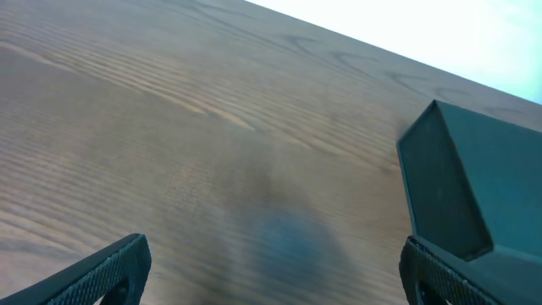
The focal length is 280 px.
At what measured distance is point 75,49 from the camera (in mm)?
346

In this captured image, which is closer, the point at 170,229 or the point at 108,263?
the point at 108,263

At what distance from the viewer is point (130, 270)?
85 mm

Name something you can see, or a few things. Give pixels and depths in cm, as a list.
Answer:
- container (483, 195): 23.2 cm

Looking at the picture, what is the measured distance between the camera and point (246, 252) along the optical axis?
0.239 m

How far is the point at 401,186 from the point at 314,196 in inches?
4.71

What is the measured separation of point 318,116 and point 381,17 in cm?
31.0

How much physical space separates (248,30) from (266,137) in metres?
0.251

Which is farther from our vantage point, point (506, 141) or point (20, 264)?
point (506, 141)

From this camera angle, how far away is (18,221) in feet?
0.692

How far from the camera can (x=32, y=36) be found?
1.123 ft

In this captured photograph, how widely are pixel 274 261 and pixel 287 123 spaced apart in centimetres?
17.7

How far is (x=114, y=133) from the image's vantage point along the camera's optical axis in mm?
282

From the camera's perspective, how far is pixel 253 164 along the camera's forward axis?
0.300 metres

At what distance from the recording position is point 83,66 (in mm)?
330

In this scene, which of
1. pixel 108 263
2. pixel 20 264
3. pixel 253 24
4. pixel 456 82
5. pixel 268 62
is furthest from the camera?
pixel 456 82

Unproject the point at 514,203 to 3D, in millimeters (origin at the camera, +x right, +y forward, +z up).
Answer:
(208, 235, -44)

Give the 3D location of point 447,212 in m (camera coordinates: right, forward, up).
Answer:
(0.163, 0.255, -0.055)
